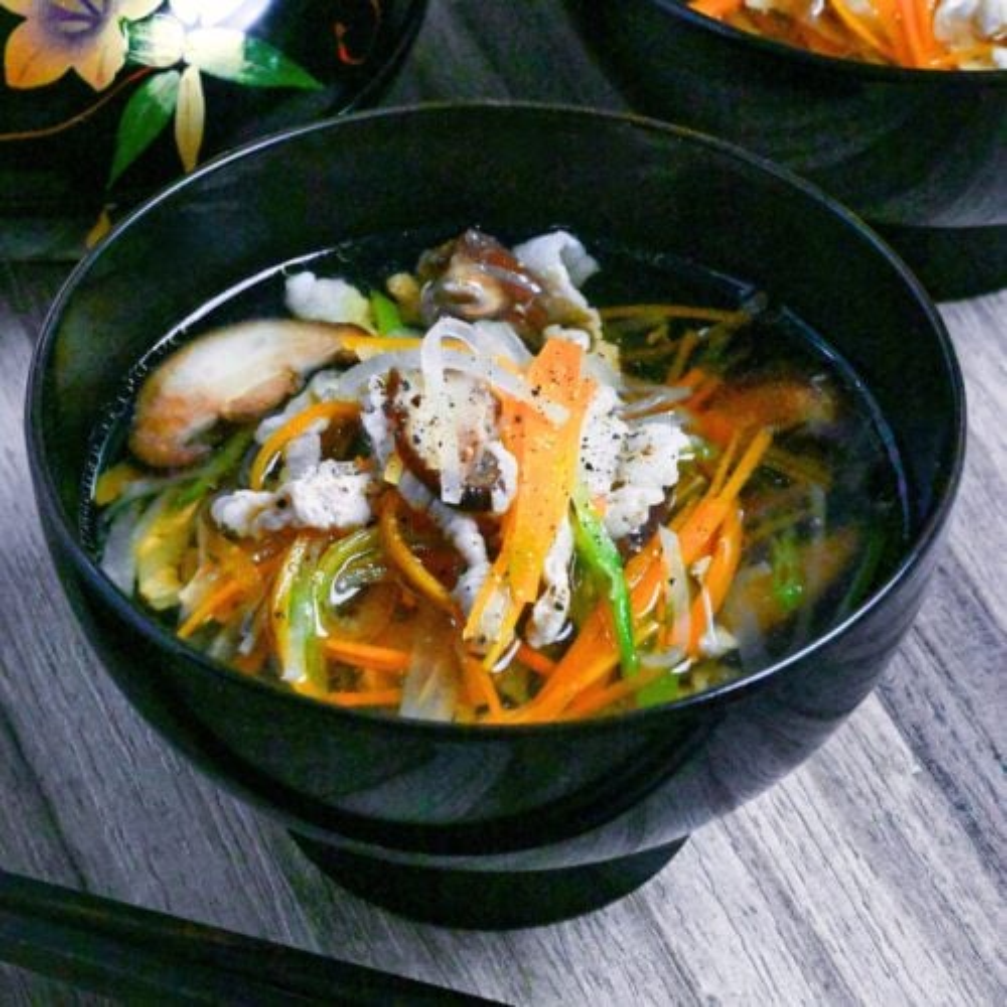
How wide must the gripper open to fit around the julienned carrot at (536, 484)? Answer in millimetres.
6 mm
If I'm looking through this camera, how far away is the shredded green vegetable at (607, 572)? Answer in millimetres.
331 mm
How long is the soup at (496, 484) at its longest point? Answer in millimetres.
106 mm
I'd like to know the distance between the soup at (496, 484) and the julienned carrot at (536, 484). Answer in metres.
0.006 m
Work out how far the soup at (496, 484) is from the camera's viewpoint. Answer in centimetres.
33.1 cm
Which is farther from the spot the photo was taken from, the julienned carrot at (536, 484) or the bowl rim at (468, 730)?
The julienned carrot
